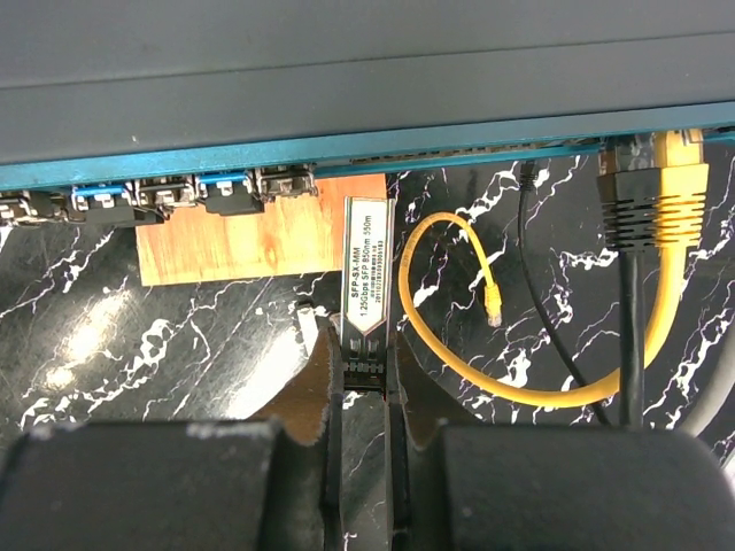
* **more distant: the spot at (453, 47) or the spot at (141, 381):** The spot at (141, 381).
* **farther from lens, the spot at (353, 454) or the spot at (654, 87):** The spot at (353, 454).
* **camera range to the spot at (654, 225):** 12.3 cm.
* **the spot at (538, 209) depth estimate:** 44.2 cm.
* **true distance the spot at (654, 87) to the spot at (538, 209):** 35.0 cm.
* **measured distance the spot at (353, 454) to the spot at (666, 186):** 38.5 cm.
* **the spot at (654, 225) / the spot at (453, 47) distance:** 7.3 cm.
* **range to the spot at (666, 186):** 12.1 cm.
